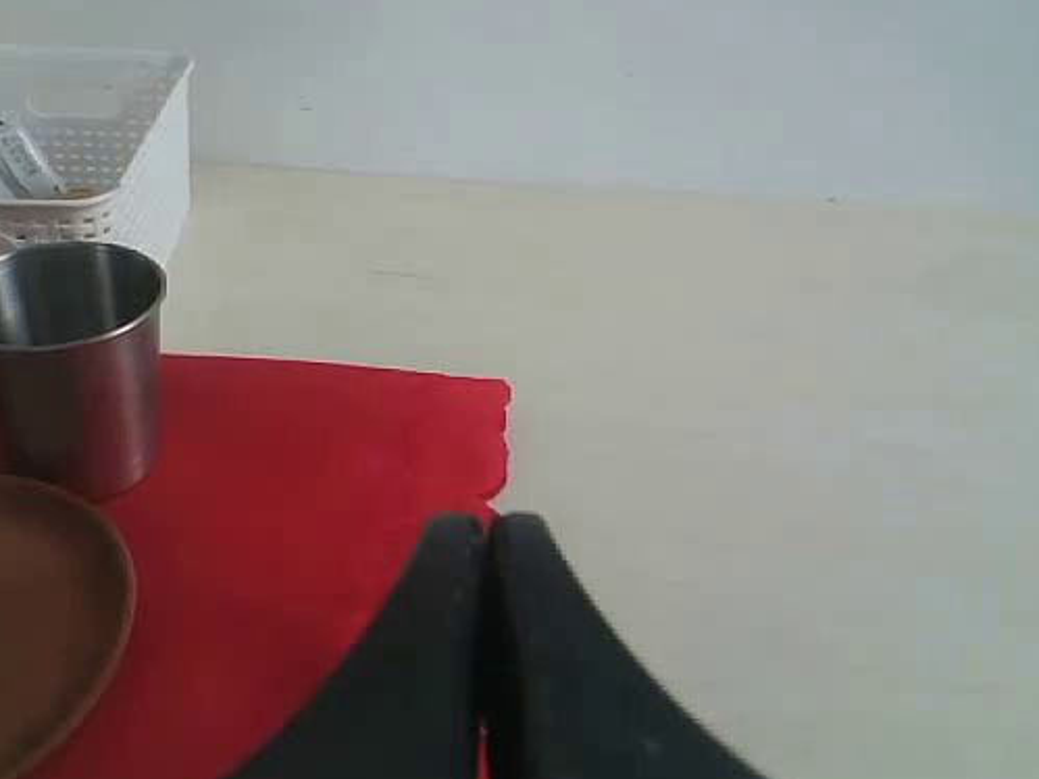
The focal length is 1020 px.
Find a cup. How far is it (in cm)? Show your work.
Pixel: (55, 321)
Opposite edges: (46, 480), (56, 245)
Span in pixels = √((56 - 46)² + (480 - 245)²) = 235 px
Actual span ≈ 9.3 cm
Depth = focal length · actual span / span in pixels = 1020 · 9.3 / 235 = 40.4 cm
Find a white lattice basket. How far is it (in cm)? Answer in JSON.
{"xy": [105, 113], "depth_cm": 62.6}
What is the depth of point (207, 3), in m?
0.649
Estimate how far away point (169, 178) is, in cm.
56.9
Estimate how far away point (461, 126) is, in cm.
68.2
